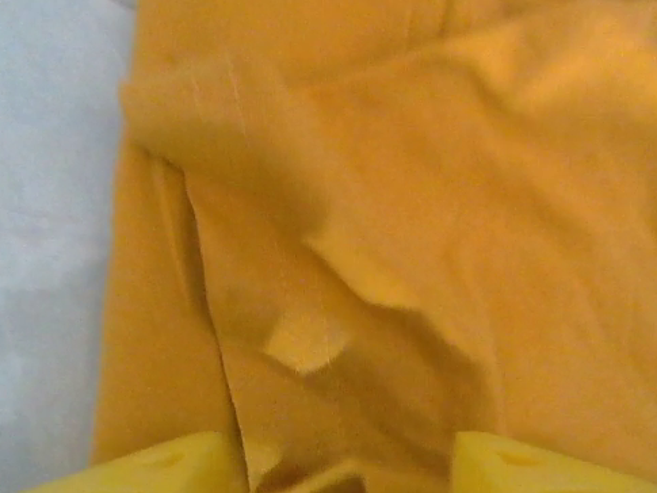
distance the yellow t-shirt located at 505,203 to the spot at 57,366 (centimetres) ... 11.0
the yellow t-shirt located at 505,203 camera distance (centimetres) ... 13.9
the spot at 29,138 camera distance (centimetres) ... 9.9
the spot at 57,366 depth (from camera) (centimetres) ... 9.6
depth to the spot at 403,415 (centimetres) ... 11.5
